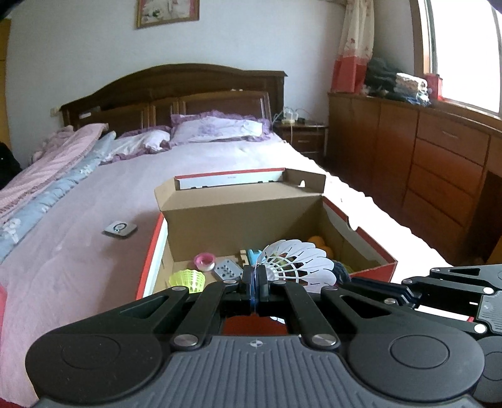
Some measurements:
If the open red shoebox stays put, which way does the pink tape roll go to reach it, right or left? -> right
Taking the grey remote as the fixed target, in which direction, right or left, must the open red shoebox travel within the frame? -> left
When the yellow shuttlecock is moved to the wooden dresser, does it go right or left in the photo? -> right
